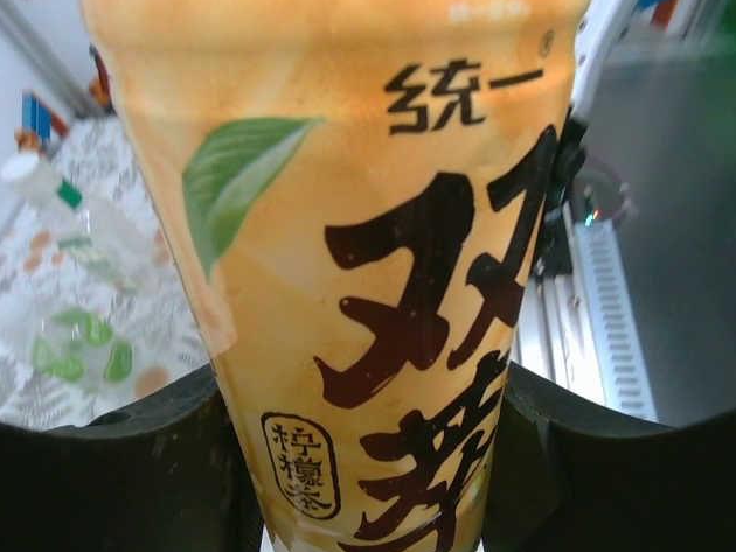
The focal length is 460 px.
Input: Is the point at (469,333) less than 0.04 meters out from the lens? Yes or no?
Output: No.
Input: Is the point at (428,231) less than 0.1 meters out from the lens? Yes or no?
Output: Yes.
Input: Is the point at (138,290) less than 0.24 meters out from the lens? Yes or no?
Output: No.
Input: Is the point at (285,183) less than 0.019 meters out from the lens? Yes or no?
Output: No.
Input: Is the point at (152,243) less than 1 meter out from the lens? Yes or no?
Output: Yes.
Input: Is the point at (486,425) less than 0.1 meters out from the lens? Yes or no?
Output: Yes.
